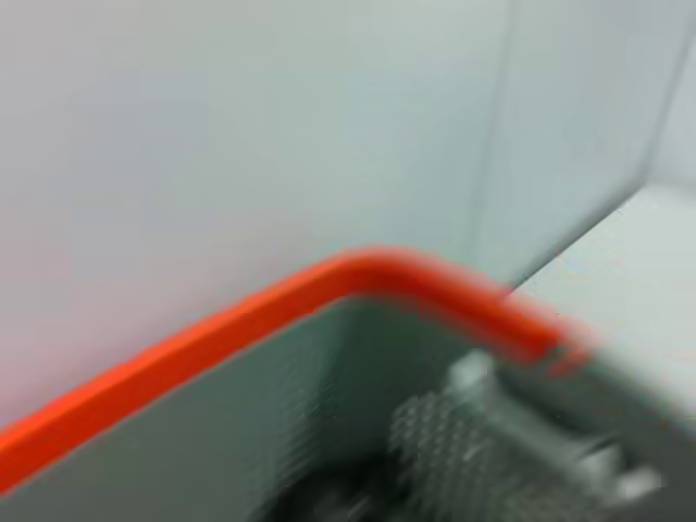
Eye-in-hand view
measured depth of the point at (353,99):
13.9 in.
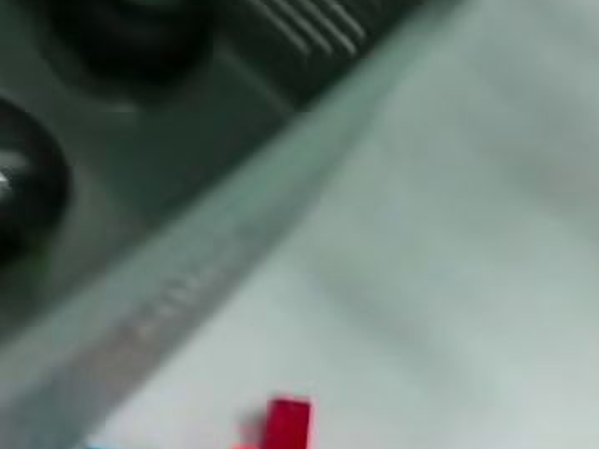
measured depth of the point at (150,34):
16.9 in.
